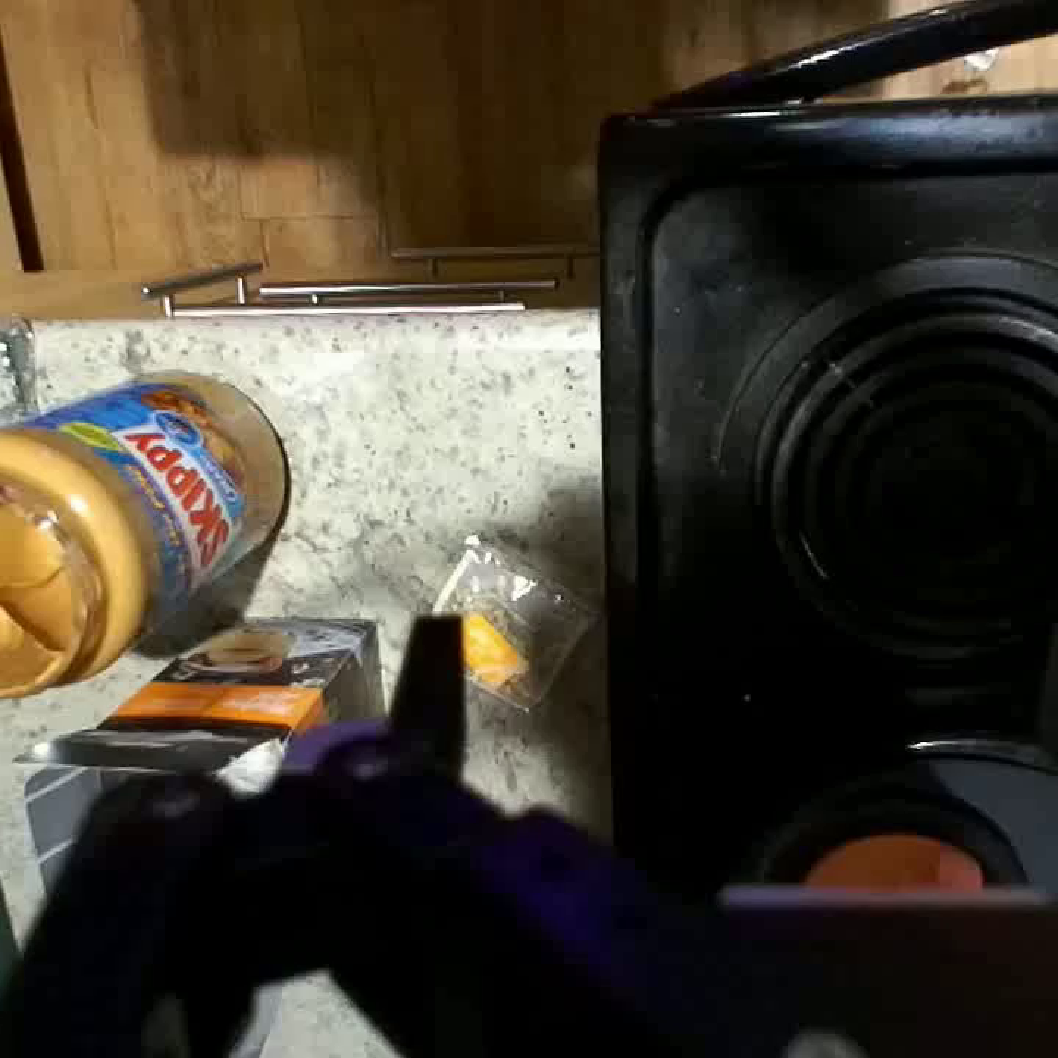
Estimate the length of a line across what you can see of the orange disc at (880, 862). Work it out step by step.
True span ≈ 4.8 cm
Endpoints: (814, 864), (976, 861)
Span in the image = √((976 − 814)² + (864 − 861)²) = 162 px
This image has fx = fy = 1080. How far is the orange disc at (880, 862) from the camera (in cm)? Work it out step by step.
Depth = focal length × true span ÷ span in the image = 1080 × 4.8 ÷ 162 = 32.0 cm
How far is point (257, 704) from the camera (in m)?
0.47
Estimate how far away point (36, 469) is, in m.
0.39
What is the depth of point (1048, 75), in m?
1.20
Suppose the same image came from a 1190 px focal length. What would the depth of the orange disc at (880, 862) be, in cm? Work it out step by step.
Depth = focal length × true span ÷ span in the image = 1190 × 4.8 ÷ 162 = 35.3 cm
